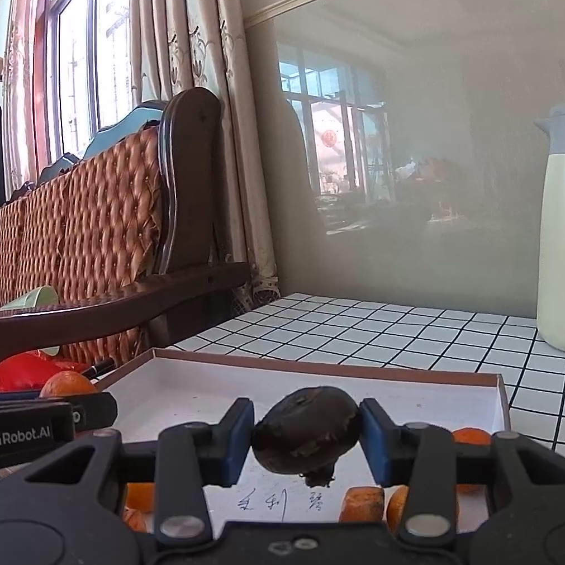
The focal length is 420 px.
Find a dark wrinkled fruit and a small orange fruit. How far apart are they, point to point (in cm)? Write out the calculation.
Dark wrinkled fruit: at (312, 427), depth ≈ 12.4 cm
Small orange fruit: at (66, 382), depth ≈ 19.5 cm
Gap in the image plane ≈ 13.1 cm
Depth gap = 19.5 - 12.4 = 7.1 cm
Total distance = √(gap in the image plane² + depth gap²) = √(13.1² + 7.1²) = 14.9 cm
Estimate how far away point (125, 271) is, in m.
0.716
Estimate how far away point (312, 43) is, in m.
0.622
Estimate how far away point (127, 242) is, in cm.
71.6
